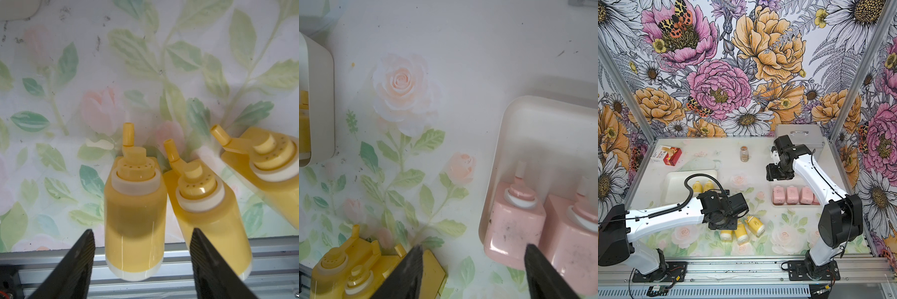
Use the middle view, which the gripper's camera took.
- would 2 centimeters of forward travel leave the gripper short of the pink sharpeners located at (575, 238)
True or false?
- True.
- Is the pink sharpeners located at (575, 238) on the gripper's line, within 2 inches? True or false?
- False.
